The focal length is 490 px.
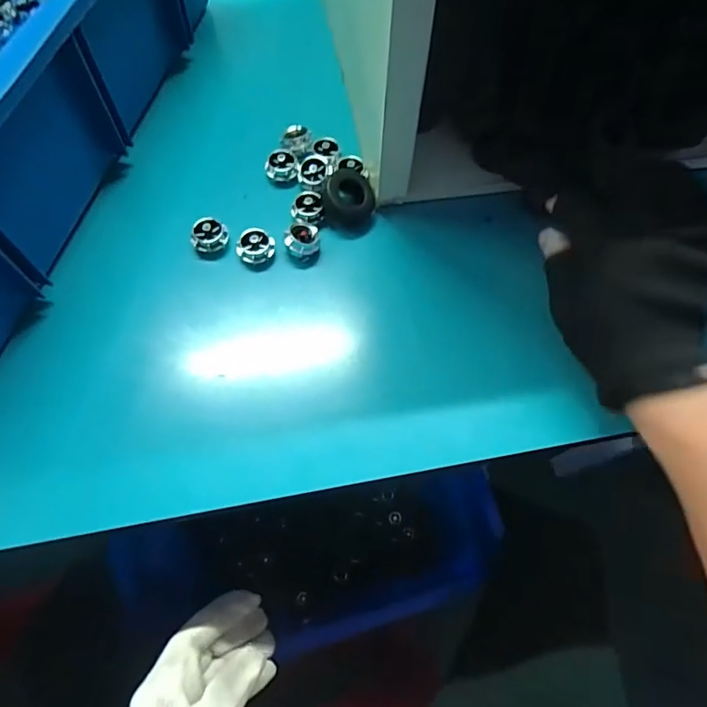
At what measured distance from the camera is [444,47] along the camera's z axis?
1.161 ft

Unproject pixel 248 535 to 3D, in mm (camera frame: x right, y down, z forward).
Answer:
(-195, 338, 901)

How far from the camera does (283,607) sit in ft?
2.85

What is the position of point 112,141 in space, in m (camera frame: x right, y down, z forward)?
(-0.183, -0.161, 0.369)

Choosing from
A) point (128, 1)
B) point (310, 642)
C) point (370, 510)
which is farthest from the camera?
point (370, 510)

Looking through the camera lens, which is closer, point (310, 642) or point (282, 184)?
point (282, 184)

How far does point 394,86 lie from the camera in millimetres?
282

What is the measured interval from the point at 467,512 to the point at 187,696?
19.87 inches

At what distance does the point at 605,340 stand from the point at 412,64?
185 mm

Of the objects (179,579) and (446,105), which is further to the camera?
(179,579)

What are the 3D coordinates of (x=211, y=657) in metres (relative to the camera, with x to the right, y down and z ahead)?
(-0.101, 0.217, 0.347)

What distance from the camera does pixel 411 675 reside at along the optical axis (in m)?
0.69

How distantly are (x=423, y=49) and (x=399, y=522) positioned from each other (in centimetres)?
80.5

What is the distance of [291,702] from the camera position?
651 millimetres

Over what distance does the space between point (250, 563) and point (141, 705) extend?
61.8 centimetres

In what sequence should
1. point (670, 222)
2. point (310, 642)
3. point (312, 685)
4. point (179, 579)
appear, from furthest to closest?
point (179, 579), point (312, 685), point (310, 642), point (670, 222)

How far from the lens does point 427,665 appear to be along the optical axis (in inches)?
27.44

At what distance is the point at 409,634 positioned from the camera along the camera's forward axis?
710mm

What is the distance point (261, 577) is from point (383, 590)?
22.1cm

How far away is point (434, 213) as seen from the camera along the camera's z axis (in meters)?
0.37

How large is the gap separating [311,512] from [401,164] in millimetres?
716

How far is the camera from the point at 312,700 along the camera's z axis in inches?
25.97

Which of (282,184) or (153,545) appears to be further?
(153,545)
